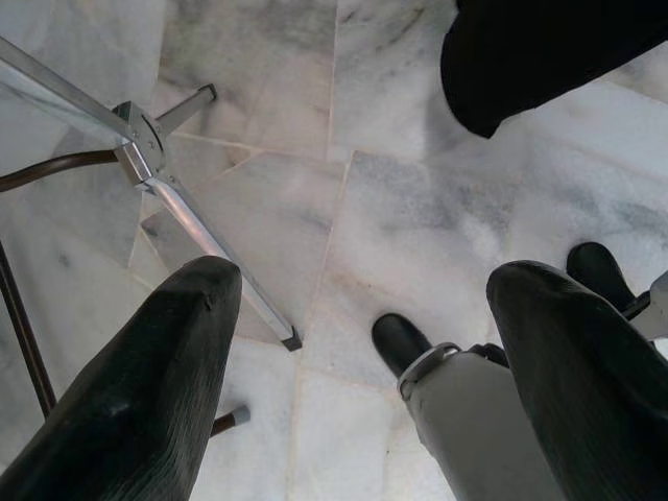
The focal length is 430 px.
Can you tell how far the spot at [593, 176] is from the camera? 64 centimeters
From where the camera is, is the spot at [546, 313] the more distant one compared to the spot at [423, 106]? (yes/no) no
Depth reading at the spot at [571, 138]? 65 centimeters
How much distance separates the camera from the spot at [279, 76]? 71 centimeters
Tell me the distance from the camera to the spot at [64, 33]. 76 centimeters
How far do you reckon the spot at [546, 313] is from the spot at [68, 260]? 80 centimeters
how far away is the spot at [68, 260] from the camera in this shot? 71 centimeters
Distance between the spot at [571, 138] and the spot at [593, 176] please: 7 centimeters
